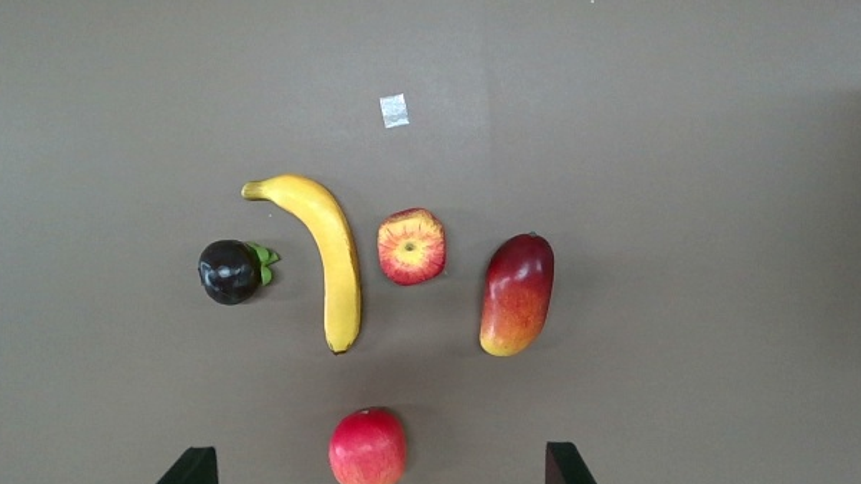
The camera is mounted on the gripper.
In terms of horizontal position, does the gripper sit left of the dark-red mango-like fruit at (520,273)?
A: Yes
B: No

A

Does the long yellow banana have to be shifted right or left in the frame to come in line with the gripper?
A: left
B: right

B

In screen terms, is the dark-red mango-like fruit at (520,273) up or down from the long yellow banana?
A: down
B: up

A

